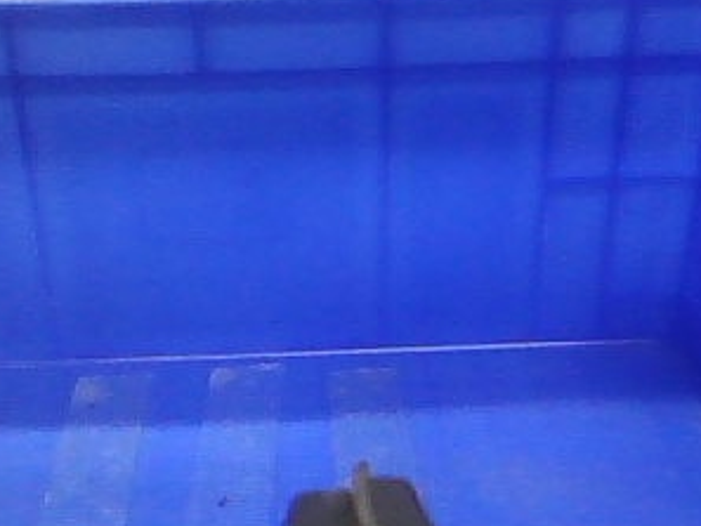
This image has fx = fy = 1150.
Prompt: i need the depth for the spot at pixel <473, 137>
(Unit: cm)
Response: 43.6

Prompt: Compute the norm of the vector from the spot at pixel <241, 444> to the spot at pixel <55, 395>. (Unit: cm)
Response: 8.4

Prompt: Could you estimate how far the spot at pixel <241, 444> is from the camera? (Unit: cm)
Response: 42.9

